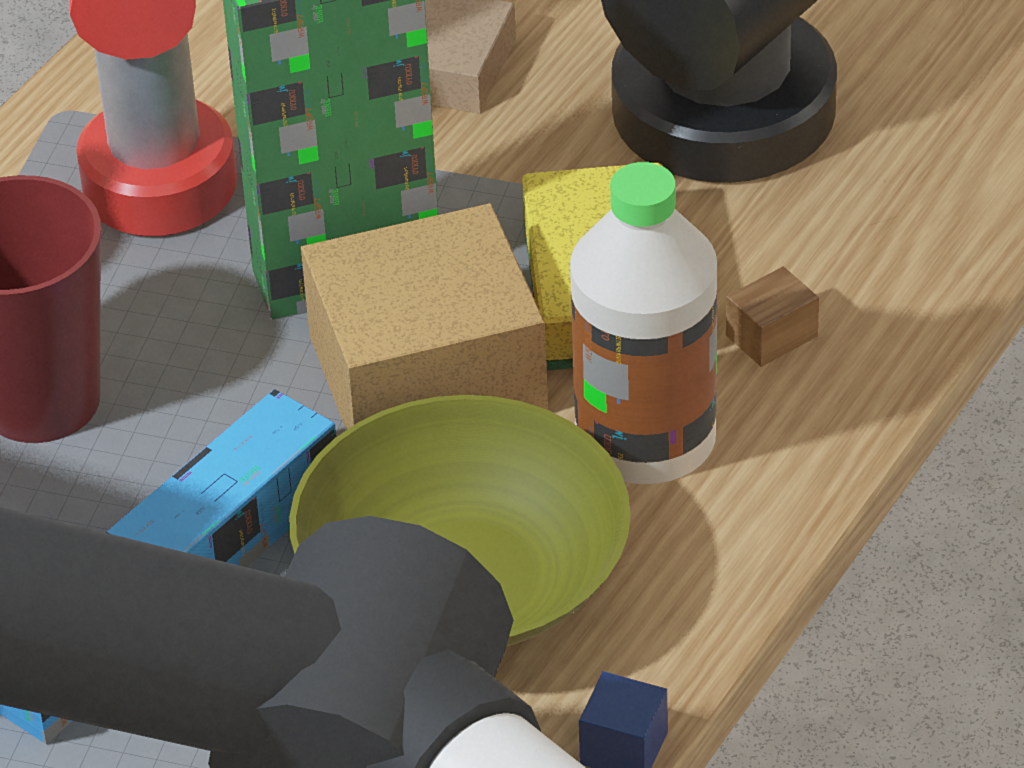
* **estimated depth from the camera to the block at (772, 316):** 1.89 m
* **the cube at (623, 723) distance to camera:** 1.71 m
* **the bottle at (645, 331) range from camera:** 1.78 m
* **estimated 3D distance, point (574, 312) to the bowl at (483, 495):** 0.10 m
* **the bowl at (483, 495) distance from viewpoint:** 1.84 m
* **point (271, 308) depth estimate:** 1.94 m
